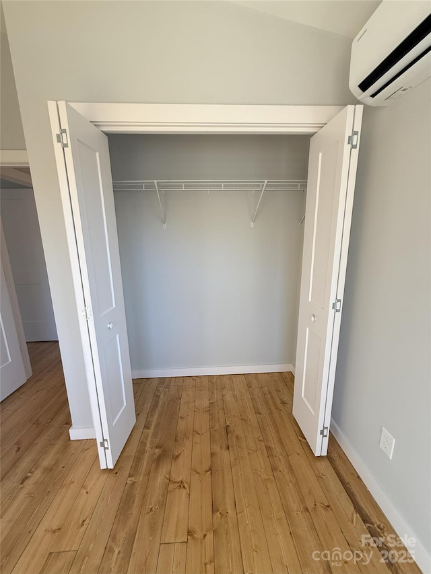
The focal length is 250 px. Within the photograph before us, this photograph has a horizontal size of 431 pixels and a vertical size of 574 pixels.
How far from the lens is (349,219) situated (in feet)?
4.61

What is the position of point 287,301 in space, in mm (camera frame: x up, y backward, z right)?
(-157, -2674, 768)

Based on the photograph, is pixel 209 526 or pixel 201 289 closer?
pixel 209 526

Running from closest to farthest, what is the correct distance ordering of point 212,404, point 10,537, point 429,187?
point 429,187, point 10,537, point 212,404

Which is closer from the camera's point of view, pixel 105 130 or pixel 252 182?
pixel 105 130

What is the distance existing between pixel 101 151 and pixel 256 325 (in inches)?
81.0

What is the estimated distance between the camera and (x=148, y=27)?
1.40 metres

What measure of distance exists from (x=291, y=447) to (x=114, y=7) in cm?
296

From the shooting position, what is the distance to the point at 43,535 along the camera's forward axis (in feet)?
4.38

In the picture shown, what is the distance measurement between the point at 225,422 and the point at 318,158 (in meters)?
2.10

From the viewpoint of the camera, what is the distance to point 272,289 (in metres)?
2.63

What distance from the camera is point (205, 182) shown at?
2.13 meters

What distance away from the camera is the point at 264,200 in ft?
7.93

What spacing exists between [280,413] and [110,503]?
139 cm

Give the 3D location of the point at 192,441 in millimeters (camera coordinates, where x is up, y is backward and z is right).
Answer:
(-1176, -1923, -172)

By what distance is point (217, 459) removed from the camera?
176 centimetres

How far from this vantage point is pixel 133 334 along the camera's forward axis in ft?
8.66

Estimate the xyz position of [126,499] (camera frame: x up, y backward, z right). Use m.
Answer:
(-1.27, -1.50, -0.53)

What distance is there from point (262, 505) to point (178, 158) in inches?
104

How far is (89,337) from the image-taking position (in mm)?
1465

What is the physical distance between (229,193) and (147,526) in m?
2.45

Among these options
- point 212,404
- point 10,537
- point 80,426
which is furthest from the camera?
point 212,404
